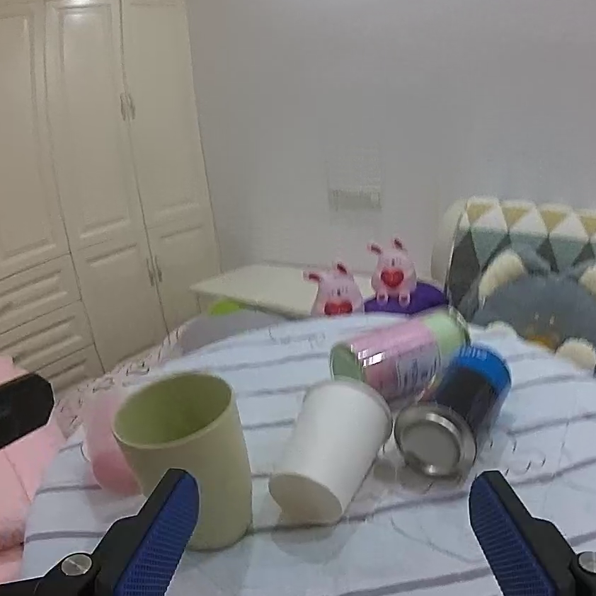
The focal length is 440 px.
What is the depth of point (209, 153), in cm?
190.6
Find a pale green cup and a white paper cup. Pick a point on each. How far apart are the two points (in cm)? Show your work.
Pale green cup: pixel (180, 420), depth ≈ 27.9 cm
White paper cup: pixel (341, 430), depth ≈ 28.7 cm
Gap in the image plane ≈ 10.7 cm
Depth gap = 28.7 − 27.9 = 0.8 cm
Total distance = √(gap in the image plane² + depth gap²) = √(10.7² + 0.8²) = 10.7 cm
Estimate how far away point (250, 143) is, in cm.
170.0
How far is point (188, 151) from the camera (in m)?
1.883
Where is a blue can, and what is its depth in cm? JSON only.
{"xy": [439, 430], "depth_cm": 28.6}
